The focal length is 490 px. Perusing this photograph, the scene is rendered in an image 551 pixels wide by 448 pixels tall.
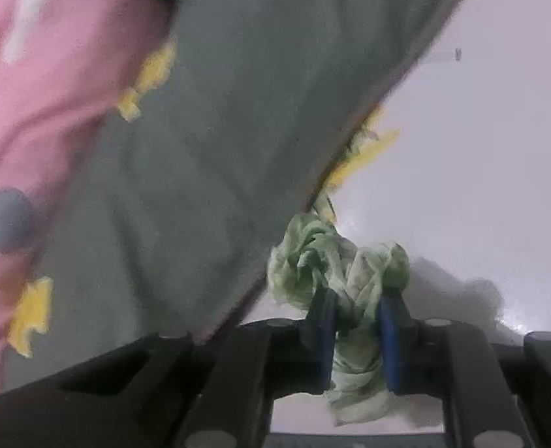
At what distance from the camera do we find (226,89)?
0.265 metres

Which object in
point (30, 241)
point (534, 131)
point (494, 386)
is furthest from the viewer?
point (30, 241)

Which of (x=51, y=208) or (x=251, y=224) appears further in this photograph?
(x=51, y=208)

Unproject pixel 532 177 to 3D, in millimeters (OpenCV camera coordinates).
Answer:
(115, -20, 197)

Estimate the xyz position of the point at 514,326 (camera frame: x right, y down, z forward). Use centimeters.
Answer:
(9.9, 4.5, 18.5)

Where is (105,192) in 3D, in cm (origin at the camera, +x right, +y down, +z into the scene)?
(-10.9, -1.9, 29.6)

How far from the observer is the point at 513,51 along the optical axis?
21.9 cm

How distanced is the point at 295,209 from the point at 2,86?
0.300m

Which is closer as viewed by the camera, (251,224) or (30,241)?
(251,224)

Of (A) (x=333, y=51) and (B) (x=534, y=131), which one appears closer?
(B) (x=534, y=131)

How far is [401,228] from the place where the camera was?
0.230 meters

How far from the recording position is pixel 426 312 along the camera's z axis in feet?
0.693

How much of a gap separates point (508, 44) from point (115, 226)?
0.807ft

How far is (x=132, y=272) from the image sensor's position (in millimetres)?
271

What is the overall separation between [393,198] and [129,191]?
0.154 m

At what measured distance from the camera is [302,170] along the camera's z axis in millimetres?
258

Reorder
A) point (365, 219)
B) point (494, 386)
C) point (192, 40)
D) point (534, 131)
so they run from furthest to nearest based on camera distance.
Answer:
point (192, 40) → point (365, 219) → point (534, 131) → point (494, 386)

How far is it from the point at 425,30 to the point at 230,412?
24.4 cm

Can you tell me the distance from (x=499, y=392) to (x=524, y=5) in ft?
0.776

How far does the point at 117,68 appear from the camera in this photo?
35.5 cm

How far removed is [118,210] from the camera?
11.22 inches

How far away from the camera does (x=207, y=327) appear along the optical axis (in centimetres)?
27.0

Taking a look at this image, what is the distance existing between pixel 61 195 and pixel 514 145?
0.313 m
